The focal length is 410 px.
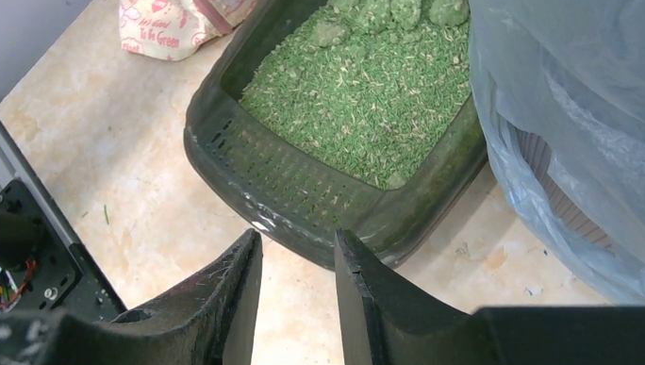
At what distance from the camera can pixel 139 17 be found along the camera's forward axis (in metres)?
0.526

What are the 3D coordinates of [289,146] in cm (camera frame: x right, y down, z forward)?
(-2.9, -3.1, 35.1)

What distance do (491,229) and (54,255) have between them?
0.472 metres

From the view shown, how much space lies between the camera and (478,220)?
1.148 feet

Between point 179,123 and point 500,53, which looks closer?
point 500,53

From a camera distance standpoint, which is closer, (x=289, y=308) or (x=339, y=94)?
(x=289, y=308)

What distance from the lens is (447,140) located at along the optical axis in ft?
0.955

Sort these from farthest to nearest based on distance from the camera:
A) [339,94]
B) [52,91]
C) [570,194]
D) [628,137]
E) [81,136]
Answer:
[52,91] > [81,136] > [339,94] > [570,194] > [628,137]

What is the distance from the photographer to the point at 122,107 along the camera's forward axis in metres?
0.521

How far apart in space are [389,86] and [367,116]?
0.039m

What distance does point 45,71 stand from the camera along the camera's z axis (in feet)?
1.953

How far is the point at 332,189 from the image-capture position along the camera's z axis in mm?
322

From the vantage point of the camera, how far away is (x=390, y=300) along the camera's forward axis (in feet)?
0.271

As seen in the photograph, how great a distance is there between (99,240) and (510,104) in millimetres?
452

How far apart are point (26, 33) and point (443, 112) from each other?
0.651 meters

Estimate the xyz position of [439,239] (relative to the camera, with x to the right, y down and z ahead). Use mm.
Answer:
(101, 49, 355)

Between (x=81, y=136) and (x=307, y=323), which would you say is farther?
(x=81, y=136)

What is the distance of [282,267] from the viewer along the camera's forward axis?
38.8 cm

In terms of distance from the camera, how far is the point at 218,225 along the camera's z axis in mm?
423

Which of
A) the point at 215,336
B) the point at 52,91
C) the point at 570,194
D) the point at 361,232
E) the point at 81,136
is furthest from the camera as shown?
the point at 52,91

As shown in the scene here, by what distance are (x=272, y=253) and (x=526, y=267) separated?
22.1cm

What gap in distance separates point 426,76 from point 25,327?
40.0cm

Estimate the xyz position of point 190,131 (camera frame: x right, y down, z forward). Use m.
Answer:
(-0.121, -0.047, 0.371)
